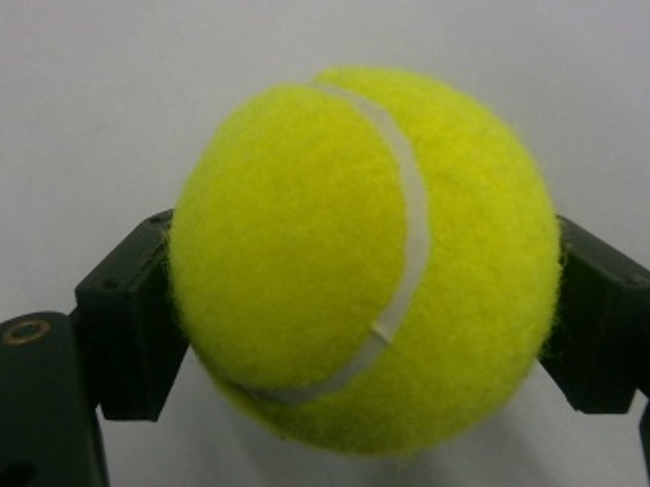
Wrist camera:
Input: Point to a ball, then give the depth in inches.
Output: (366, 260), 2.4 in
Input: If I drew a straight line from the point at (374, 226) to the point at (240, 147), how long would it be, in inches?
Output: About 1.0 in.
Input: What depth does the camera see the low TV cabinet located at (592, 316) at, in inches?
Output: I'd need a view that shows the low TV cabinet, and this one doesn't.
Input: How much distance separates the camera from the point at (78, 331), in inches?
Output: Roughly 2.8 in from the viewpoint.
